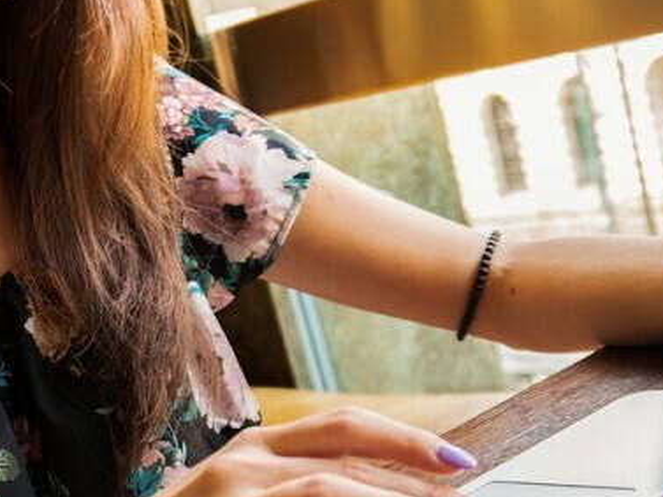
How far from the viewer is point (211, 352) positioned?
102 cm

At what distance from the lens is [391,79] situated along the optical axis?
1.95 metres

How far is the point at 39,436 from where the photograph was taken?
35.9 inches

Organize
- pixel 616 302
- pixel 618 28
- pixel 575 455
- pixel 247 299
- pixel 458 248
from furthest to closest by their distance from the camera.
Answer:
pixel 247 299 > pixel 618 28 > pixel 458 248 > pixel 616 302 > pixel 575 455

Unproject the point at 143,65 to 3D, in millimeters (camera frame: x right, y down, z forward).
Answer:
(-145, -141, 992)

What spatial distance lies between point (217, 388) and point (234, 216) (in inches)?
5.6

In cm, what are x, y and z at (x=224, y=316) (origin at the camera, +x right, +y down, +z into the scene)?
(-23, 15, 272)

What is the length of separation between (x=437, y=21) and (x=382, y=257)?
0.90 m

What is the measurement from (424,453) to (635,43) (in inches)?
50.2

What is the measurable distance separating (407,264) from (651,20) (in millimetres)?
717

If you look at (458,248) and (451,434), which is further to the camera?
(458,248)

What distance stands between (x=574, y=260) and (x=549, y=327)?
2.1 inches

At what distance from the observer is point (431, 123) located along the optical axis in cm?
264

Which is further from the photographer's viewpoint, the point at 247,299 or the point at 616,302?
the point at 247,299

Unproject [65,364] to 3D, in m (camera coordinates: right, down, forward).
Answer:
(-0.19, 0.08, 0.91)

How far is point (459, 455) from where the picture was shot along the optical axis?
1.86 ft

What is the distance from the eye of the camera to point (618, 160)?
142 inches

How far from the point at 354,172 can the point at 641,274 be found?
1805 millimetres

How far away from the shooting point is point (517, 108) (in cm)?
395

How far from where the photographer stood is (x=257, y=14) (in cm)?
234

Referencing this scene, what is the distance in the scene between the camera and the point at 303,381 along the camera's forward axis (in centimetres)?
269

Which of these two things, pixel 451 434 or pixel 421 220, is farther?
pixel 421 220

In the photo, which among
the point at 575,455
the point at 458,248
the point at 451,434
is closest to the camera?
the point at 575,455
